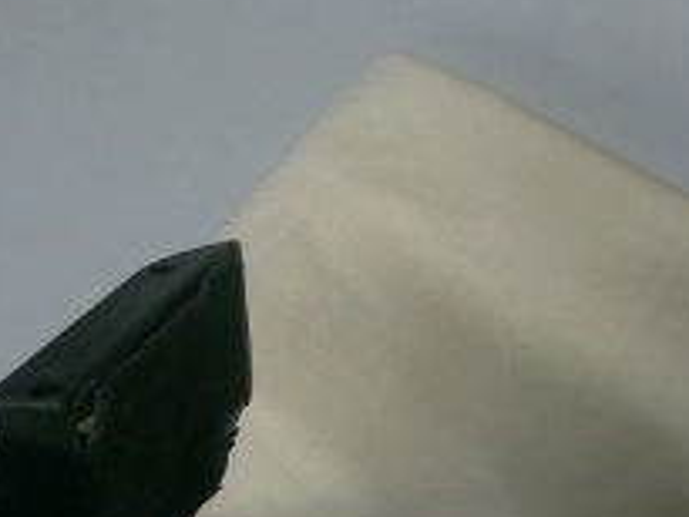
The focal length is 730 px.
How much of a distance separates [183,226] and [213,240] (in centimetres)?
1.0

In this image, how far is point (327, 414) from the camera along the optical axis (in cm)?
16.6

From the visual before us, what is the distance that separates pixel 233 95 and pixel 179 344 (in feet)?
0.47

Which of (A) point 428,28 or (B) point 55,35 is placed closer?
(A) point 428,28

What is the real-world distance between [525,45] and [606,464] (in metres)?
0.11

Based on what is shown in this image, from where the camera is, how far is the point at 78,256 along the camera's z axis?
0.673 feet

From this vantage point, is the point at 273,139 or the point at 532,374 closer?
the point at 532,374

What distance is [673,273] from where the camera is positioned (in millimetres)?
154

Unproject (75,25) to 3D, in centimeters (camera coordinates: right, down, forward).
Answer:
(-8.2, -7.3, 24.3)

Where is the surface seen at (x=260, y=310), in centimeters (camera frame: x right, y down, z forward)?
(-1.9, 1.2, 18.2)

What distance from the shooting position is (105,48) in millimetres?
235

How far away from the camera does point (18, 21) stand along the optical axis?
25.2 cm

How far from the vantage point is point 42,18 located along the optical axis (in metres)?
0.25

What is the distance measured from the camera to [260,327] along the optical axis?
180mm

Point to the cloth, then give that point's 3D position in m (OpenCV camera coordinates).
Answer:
[525,411], at (0.039, 0.033, 0.153)

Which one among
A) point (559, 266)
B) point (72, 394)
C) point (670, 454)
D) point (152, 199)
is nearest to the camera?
point (72, 394)

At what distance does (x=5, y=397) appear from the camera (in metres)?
0.07

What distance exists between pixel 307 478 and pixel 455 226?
6.6cm
